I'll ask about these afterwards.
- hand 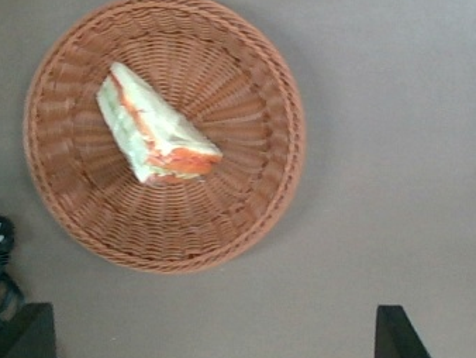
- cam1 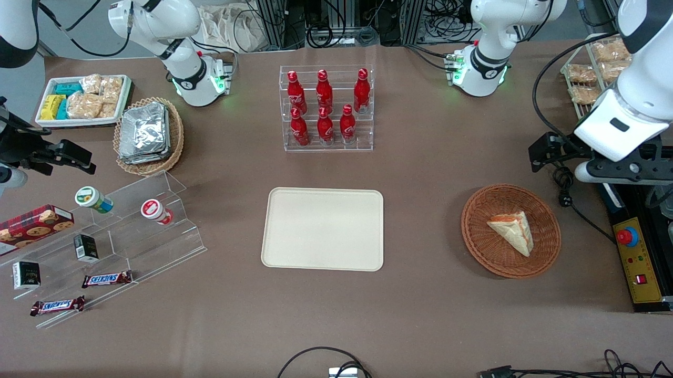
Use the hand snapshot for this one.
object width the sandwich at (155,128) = 0.07 m
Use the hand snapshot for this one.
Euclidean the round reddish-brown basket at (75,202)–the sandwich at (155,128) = 0.15 m
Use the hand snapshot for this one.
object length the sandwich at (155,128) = 0.14 m
